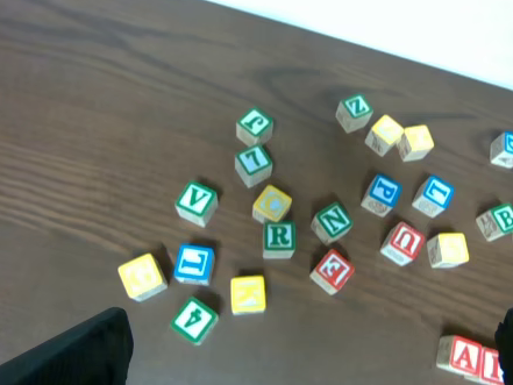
Input: What would you say the width of the block at <334, 270> is (cm)? Answer in JSON.
Output: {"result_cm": 3.1}
